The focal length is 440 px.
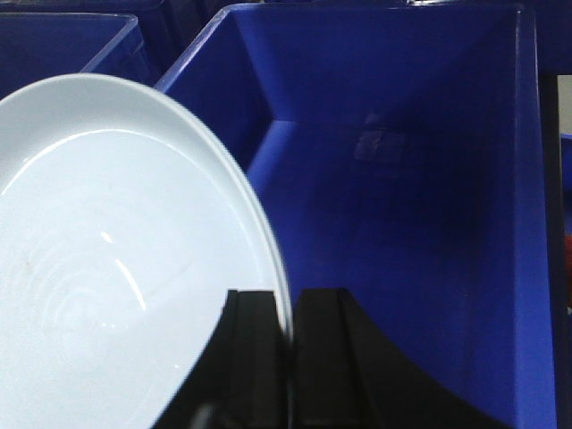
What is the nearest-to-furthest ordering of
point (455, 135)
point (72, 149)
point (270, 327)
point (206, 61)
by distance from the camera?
point (270, 327) → point (72, 149) → point (206, 61) → point (455, 135)

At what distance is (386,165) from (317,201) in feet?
0.339

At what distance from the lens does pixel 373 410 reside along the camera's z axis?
0.215 ft

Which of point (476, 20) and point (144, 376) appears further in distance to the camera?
point (476, 20)

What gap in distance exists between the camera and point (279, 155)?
618mm

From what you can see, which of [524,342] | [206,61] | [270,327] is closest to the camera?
[270,327]

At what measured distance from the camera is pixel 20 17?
2.162 ft

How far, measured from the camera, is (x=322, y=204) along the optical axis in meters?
0.538

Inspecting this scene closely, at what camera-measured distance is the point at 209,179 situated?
0.140m

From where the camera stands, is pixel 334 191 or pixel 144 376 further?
pixel 334 191

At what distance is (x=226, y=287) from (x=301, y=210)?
39.9 cm

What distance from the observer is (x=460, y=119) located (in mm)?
557

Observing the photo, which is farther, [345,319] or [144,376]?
[144,376]

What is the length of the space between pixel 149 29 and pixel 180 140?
0.595 metres

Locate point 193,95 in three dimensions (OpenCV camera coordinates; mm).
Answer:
(-104, -118, 503)

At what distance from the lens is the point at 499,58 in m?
0.486

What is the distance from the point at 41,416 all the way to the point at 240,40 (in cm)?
50.5

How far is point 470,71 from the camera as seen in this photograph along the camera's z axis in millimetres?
510

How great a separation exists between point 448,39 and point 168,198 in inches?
17.69

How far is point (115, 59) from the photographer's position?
59.0 cm

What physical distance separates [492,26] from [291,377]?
49.1cm

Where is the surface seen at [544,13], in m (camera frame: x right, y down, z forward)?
(0.309, -0.222, 0.532)

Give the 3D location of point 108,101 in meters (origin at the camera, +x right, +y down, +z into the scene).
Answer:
(-0.060, -0.033, 0.152)
